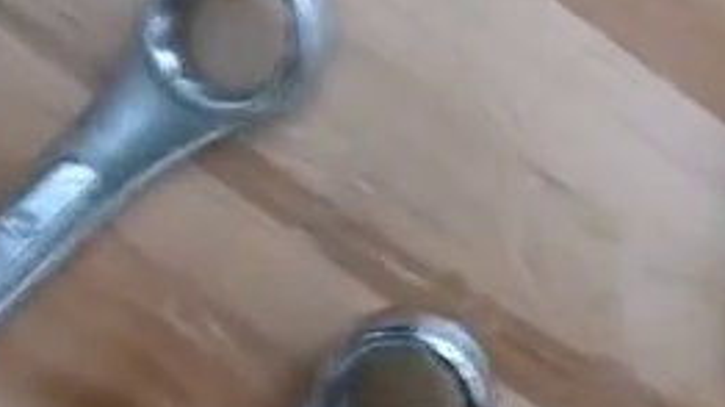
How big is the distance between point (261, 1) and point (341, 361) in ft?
0.157

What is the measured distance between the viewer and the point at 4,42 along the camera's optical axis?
120 millimetres

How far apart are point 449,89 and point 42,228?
0.056 metres

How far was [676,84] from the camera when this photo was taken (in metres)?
0.116

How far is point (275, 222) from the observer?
0.391ft

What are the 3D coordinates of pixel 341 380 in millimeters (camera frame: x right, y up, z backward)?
(-3, -24, -119)

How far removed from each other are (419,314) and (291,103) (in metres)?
0.032

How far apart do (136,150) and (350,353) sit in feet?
0.126

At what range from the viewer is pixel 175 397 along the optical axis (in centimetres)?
12.1

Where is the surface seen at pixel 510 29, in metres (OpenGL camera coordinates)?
(0.019, 0.022, -0.117)

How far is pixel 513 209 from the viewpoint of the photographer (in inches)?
4.65

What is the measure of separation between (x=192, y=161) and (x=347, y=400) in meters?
0.038

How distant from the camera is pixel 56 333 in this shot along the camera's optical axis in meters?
0.122

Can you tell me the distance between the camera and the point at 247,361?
0.395 ft

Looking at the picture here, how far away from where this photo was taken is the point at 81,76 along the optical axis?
12.0 cm

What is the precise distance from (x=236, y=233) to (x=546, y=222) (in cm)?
4.1

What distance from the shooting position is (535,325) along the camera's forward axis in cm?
11.9

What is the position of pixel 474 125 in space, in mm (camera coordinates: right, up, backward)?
(14, 10, -118)
